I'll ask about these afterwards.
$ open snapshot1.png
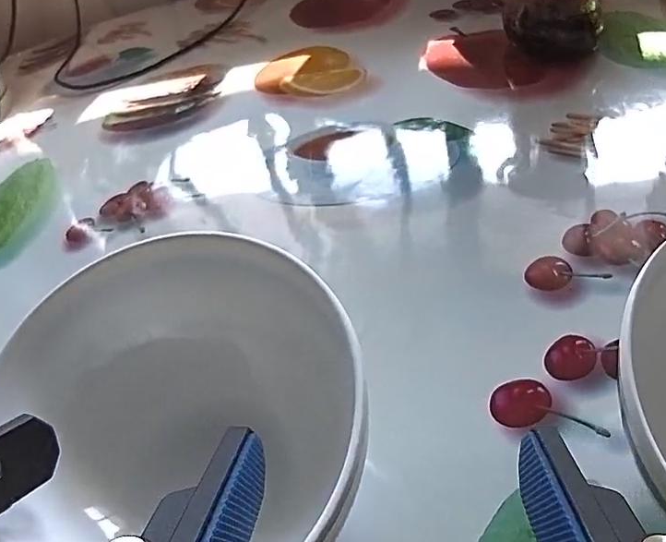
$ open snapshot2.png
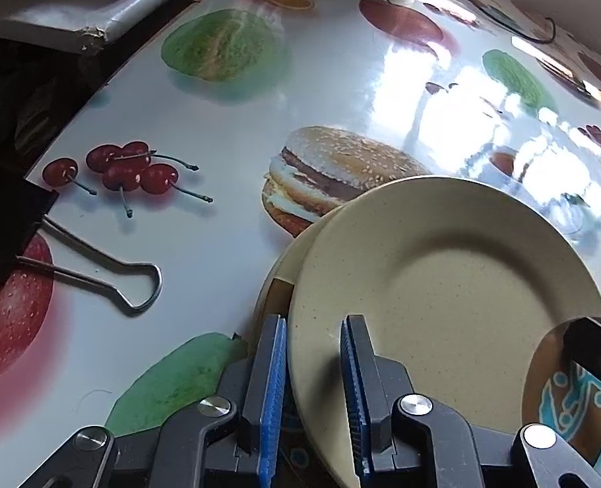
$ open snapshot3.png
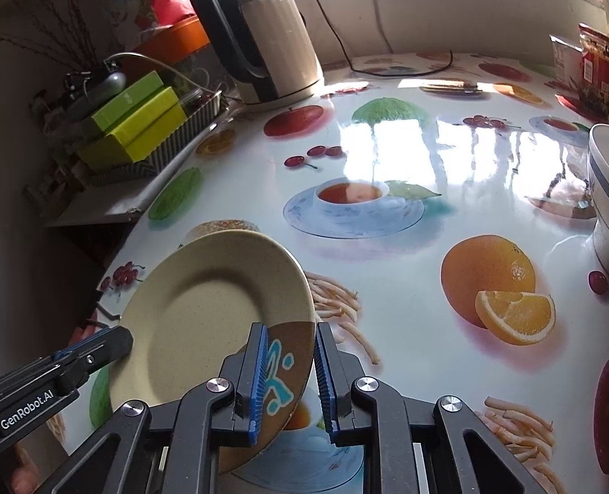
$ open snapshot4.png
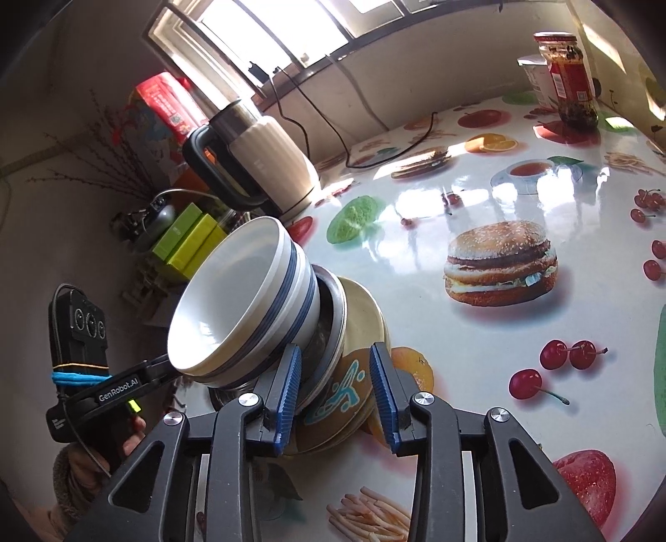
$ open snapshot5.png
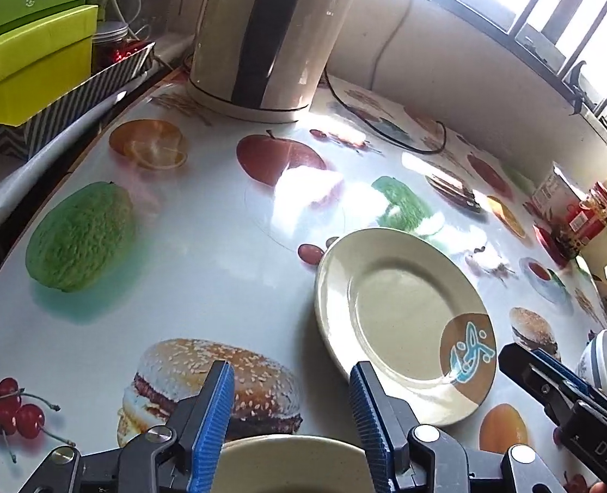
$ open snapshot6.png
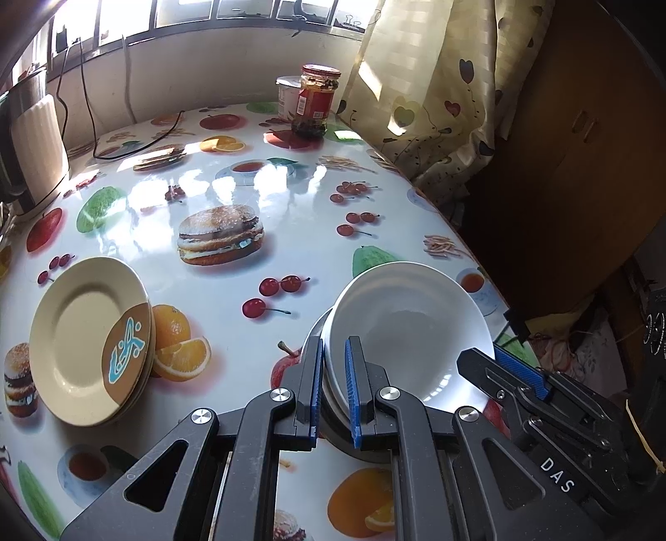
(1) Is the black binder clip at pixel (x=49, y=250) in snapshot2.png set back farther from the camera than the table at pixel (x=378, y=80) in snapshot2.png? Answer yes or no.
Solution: no
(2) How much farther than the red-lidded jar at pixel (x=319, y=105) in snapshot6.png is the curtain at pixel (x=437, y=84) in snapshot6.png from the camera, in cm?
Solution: Something like 11.4 cm.
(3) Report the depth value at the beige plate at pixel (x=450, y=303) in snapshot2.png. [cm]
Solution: Maybe 14.6 cm.
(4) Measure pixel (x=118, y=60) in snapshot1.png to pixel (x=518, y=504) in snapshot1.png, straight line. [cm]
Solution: 46.6 cm or so.
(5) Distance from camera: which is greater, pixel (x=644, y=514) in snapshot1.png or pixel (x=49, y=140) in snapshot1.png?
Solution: Pixel (x=49, y=140) in snapshot1.png.
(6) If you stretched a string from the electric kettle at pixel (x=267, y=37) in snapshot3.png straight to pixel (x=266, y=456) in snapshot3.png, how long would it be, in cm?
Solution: Best guess: 44.2 cm.
